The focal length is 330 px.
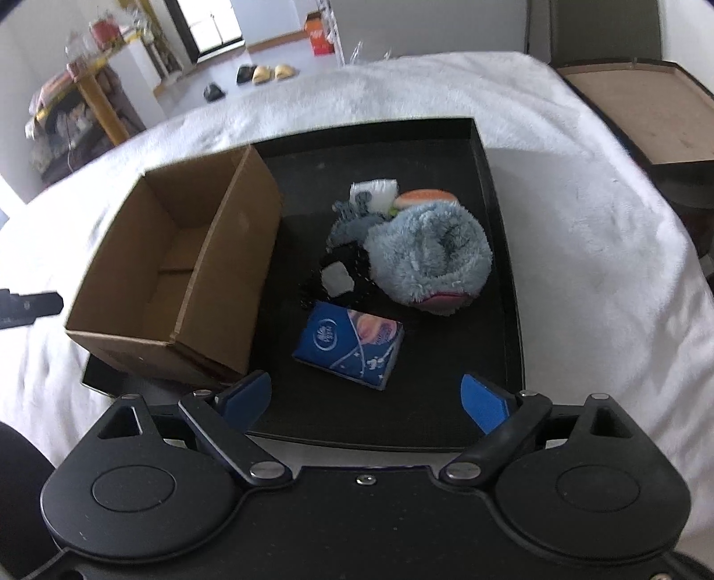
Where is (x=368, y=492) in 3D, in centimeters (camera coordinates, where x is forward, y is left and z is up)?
(5.2, -0.1, -3.5)

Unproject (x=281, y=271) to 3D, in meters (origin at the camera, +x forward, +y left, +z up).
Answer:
(0.305, 0.079, 0.021)

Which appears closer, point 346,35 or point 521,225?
point 521,225

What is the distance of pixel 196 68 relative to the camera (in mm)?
2203

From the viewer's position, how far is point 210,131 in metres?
0.519

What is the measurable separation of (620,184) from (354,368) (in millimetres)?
359

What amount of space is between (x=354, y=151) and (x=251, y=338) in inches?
10.09

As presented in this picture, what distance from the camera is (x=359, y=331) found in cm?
23.8

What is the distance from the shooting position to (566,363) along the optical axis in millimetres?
215

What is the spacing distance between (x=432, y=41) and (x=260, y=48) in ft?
5.266

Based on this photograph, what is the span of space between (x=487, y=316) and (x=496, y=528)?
220mm

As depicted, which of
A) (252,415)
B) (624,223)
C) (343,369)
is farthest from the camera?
(624,223)

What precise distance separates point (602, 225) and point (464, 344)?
196mm

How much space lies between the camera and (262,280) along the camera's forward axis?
0.911 ft

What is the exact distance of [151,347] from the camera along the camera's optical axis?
0.172 metres

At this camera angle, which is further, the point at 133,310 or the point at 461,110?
the point at 461,110

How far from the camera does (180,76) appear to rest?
2166mm

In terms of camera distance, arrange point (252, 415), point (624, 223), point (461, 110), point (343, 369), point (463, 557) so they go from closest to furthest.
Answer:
1. point (463, 557)
2. point (252, 415)
3. point (343, 369)
4. point (624, 223)
5. point (461, 110)

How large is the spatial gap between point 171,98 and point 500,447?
9.386ft

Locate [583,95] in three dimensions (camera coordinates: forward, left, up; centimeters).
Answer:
(38.1, -35.4, 32.3)

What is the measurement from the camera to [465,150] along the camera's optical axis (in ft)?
1.141

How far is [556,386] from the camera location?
0.209 metres

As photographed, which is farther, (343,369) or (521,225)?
(521,225)
